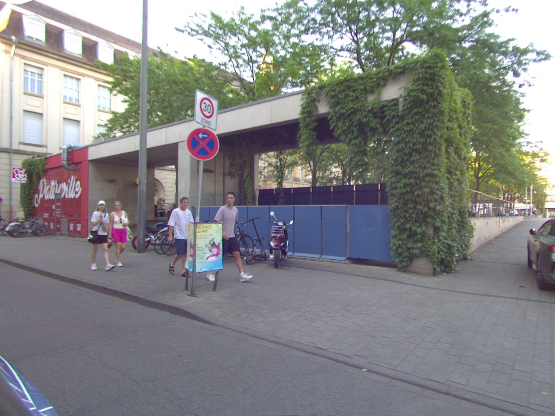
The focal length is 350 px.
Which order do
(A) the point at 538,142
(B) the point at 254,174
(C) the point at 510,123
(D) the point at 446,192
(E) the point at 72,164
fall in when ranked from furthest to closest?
(A) the point at 538,142 → (E) the point at 72,164 → (B) the point at 254,174 → (C) the point at 510,123 → (D) the point at 446,192

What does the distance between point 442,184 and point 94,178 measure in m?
18.6

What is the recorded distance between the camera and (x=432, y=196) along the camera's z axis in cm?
769

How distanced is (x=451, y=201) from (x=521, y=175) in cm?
3096

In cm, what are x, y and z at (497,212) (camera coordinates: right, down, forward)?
(1193, 23, 1824)

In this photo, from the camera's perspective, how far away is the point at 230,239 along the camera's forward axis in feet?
24.2

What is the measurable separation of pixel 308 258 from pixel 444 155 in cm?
451

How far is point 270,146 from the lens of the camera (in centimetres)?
1583

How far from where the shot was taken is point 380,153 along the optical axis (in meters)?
8.60

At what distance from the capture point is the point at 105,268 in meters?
8.98

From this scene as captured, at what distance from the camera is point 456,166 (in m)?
8.71

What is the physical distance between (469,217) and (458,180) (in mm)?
1846

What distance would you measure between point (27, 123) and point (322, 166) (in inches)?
1326

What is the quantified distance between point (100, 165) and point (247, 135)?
429 inches

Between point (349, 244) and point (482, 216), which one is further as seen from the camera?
point (482, 216)

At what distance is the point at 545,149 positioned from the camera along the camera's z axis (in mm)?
36517

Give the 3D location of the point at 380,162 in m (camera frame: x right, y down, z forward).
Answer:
(2.63, -1.14, 8.68)

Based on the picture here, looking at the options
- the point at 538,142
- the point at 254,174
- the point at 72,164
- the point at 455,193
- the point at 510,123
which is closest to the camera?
the point at 455,193

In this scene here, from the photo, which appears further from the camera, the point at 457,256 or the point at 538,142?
the point at 538,142

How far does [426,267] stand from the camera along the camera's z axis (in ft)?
25.9

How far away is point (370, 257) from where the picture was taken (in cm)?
894

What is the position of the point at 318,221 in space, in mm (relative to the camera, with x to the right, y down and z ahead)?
(1183, 383, 9955)

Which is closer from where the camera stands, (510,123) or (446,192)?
(446,192)
